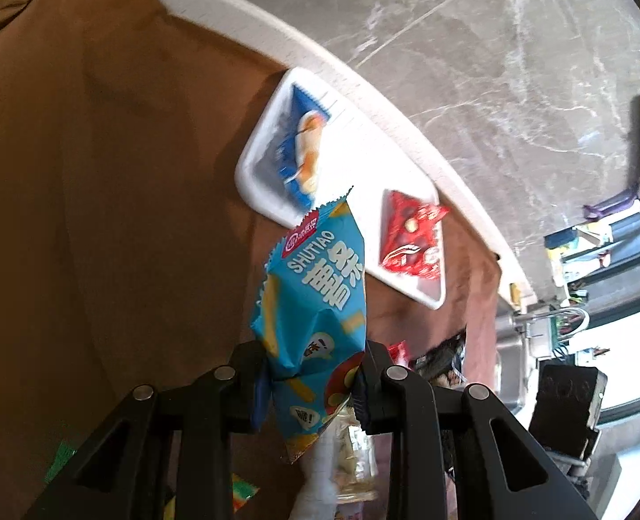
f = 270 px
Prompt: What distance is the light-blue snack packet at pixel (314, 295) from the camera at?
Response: about 8.0 centimeters

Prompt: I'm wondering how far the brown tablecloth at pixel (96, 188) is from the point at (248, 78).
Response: about 18.5 centimeters

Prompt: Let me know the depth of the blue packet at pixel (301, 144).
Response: about 20.5 centimeters

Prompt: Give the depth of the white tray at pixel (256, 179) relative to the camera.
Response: about 17.6 centimeters

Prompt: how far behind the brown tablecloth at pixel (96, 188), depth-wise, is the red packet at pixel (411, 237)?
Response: about 15.8 centimeters

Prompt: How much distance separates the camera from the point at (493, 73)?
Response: about 22.0 centimeters

